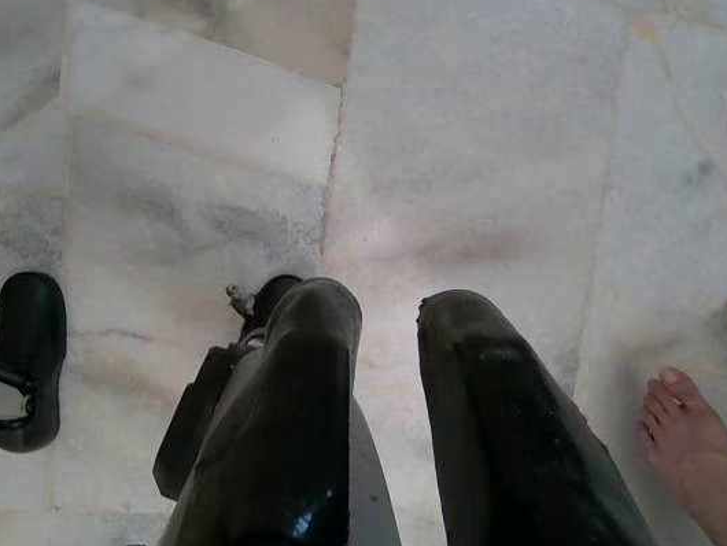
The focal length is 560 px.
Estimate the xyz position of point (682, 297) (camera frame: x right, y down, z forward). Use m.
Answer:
(0.396, 0.030, 0.698)

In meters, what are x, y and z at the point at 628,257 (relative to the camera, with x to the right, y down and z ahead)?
(0.324, -0.020, 0.687)

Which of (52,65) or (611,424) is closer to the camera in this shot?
(52,65)

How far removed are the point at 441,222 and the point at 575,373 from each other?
9.90 inches

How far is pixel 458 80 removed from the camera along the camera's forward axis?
0.653 m

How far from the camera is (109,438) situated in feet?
2.044

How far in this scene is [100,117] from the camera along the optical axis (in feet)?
1.995

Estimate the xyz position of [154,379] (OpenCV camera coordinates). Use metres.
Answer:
(-0.243, 0.122, 0.625)

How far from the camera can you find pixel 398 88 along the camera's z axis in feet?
2.118

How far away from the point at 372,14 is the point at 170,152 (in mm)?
282

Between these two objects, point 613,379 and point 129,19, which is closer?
point 129,19

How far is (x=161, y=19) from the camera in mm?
613

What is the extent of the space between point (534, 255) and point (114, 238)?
1.613ft

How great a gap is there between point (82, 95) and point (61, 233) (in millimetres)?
157

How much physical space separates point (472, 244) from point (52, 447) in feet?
1.779

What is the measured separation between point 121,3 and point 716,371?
84.0 centimetres

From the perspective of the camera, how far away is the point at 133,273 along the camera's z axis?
618 mm

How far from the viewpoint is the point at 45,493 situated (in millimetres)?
619

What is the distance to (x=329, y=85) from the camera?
2.088 ft

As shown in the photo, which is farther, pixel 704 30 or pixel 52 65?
pixel 704 30

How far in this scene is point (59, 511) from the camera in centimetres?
62.1
